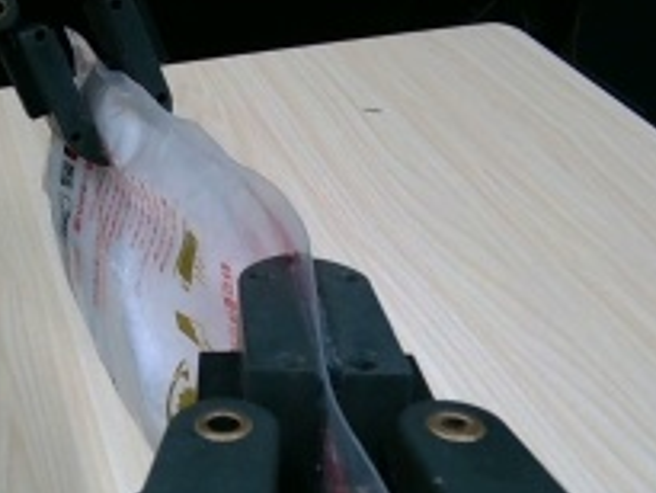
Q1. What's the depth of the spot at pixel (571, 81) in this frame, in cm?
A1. 64.8

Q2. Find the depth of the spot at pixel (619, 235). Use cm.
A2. 49.4

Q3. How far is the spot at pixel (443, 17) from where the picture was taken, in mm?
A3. 1614

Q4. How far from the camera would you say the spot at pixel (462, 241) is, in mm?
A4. 466

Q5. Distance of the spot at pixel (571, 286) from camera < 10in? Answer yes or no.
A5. No.

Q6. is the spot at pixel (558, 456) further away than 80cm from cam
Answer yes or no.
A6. No.

